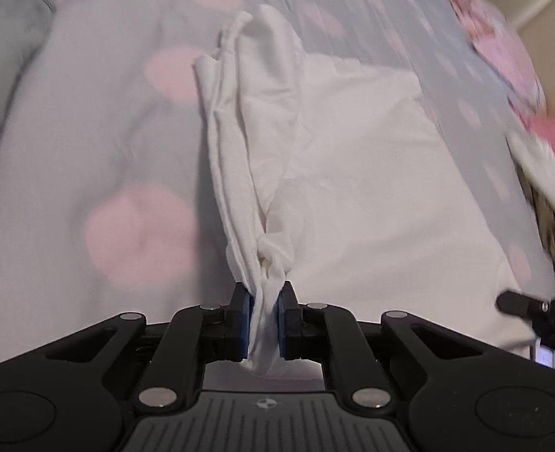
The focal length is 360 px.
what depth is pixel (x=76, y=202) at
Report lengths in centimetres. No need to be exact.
It's 20 cm away.
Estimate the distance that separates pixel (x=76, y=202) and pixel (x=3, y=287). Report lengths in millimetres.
That's roughly 69 mm.
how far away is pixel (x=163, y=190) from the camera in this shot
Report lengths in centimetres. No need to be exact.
Roughly 23 cm from the viewpoint.
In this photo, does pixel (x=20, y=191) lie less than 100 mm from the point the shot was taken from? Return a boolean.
False
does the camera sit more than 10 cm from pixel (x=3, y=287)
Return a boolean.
True
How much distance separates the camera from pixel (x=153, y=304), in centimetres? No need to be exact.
Roughly 20 cm.
